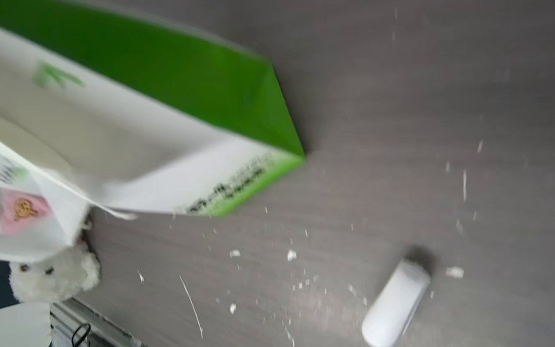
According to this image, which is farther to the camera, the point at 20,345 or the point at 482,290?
the point at 20,345

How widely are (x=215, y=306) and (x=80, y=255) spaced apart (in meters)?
0.318

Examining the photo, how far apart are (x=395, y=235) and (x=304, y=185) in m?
0.090

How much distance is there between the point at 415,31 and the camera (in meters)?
0.221

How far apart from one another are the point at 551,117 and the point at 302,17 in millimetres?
198

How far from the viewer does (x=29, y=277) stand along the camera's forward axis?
46.3 centimetres

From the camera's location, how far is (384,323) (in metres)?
0.192

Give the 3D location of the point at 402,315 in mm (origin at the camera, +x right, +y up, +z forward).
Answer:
(85, -91, 190)

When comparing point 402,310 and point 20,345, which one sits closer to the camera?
point 402,310

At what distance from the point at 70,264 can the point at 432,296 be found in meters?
0.551

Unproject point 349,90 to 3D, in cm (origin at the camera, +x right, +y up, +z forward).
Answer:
(5.9, 6.2, 25.0)

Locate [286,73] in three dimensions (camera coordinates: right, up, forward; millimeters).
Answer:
(8, 85, 287)

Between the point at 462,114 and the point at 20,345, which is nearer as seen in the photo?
the point at 462,114

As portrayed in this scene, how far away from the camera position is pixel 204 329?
0.359 meters

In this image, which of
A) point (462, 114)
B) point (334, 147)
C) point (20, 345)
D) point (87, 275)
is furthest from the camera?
point (20, 345)

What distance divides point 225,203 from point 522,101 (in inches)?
9.38

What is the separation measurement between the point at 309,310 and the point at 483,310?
0.141 metres

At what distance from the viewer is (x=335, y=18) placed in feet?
0.847

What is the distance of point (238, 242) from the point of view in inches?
12.74

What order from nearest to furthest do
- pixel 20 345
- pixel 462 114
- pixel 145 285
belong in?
pixel 462 114 < pixel 145 285 < pixel 20 345

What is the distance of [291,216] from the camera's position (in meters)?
0.282

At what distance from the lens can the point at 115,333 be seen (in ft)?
1.620

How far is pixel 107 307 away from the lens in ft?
1.679
